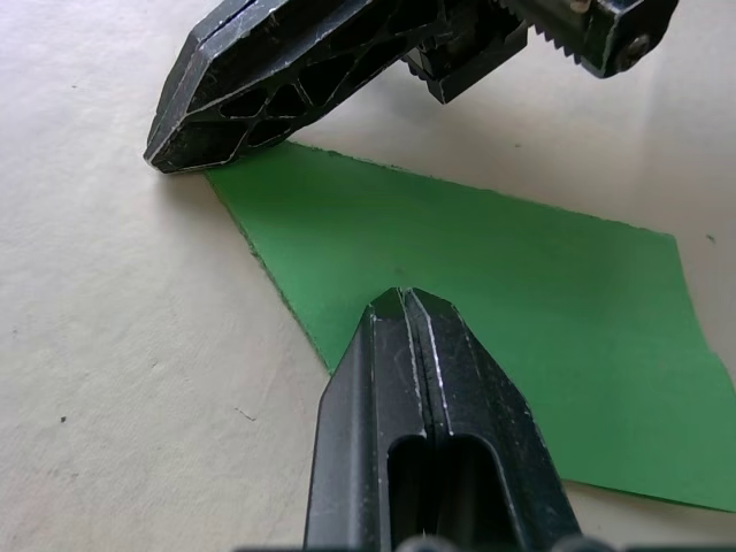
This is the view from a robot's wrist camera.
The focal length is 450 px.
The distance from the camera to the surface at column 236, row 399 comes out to 92 mm.
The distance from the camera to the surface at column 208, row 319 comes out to 99 mm.
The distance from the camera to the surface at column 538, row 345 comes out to 104 mm.
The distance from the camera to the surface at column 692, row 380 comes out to 109 mm.
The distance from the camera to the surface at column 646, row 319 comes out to 115 mm.
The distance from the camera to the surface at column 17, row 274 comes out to 97 mm.
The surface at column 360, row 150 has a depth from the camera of 127 mm.
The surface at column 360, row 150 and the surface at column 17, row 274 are 87 mm apart.
